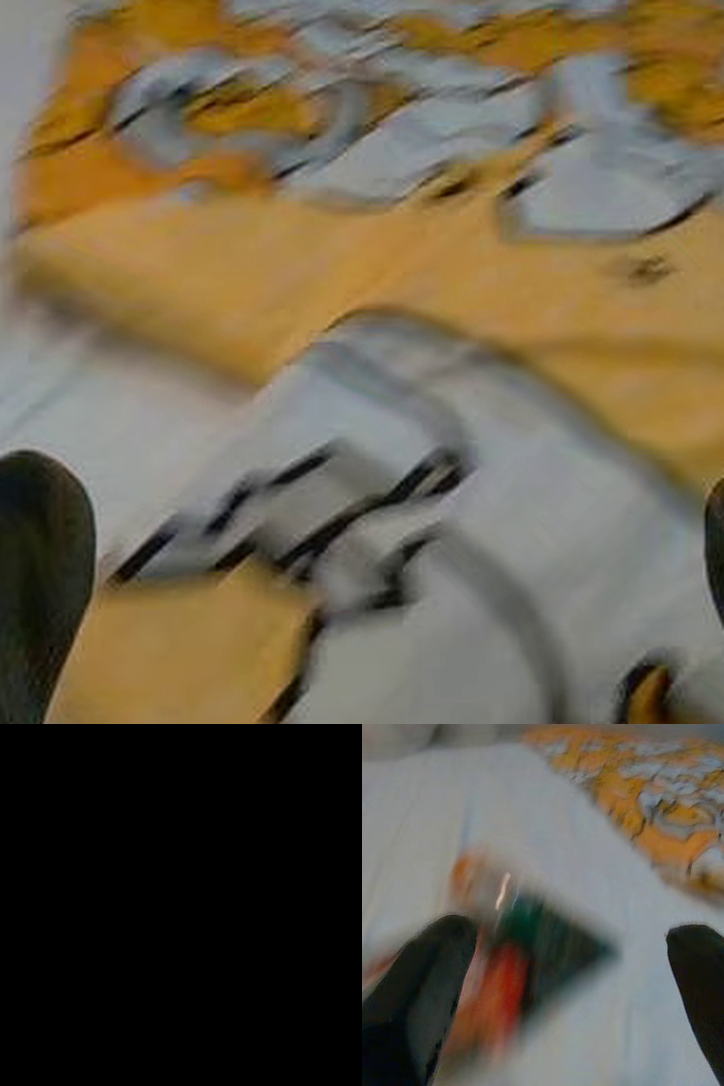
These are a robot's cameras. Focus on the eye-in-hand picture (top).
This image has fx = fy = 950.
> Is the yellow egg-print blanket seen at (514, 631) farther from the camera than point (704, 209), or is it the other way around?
Point (704, 209)
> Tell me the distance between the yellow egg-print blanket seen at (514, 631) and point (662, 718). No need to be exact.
59 mm
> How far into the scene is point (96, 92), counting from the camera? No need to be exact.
659 mm
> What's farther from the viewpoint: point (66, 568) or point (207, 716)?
Point (207, 716)
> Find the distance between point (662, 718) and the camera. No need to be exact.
316 mm
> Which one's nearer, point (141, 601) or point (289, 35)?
Point (141, 601)
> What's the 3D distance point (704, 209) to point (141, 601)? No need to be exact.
304 mm
